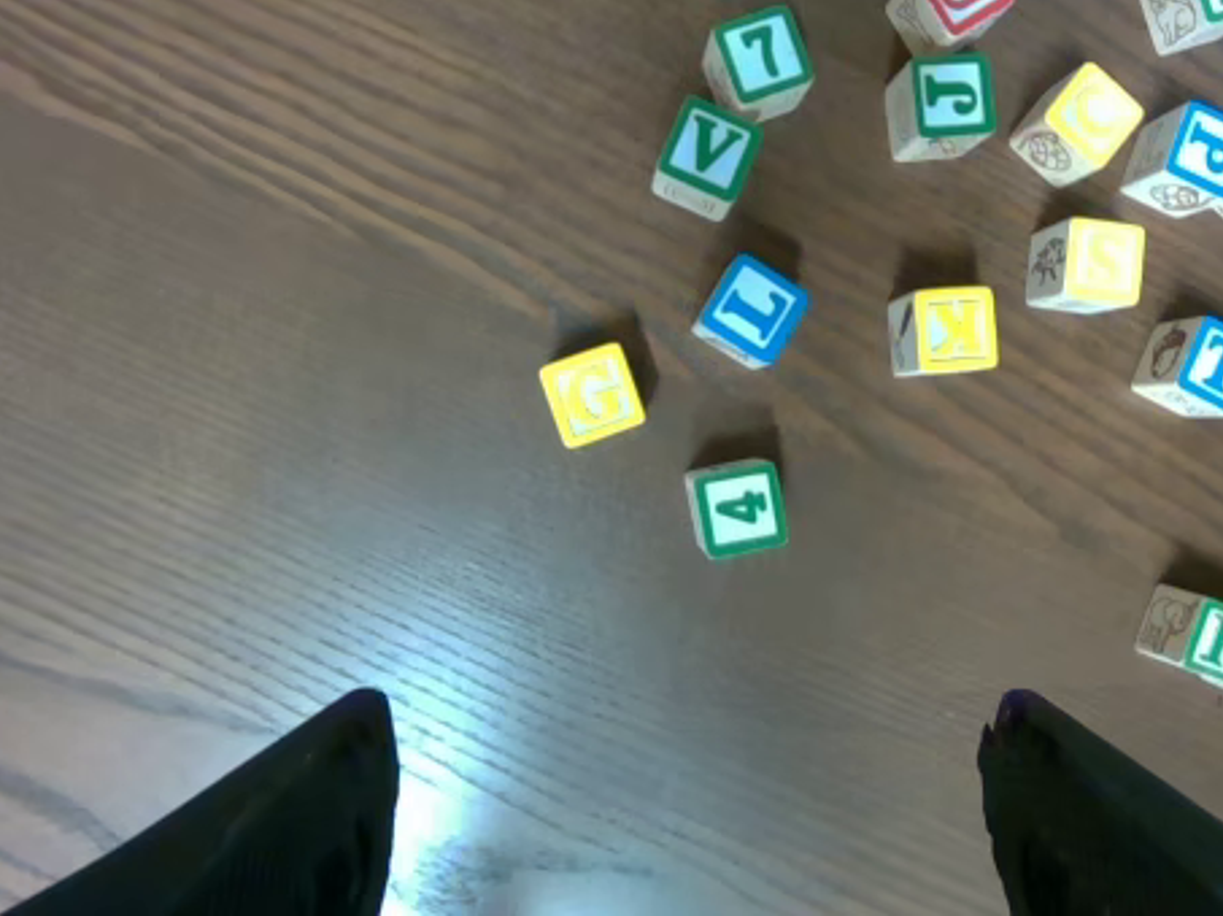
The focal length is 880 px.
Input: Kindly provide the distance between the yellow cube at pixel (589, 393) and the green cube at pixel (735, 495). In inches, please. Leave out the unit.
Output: 2.5
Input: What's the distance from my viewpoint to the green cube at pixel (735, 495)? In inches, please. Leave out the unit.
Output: 12.3
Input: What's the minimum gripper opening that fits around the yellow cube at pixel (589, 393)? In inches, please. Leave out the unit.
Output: 1.2
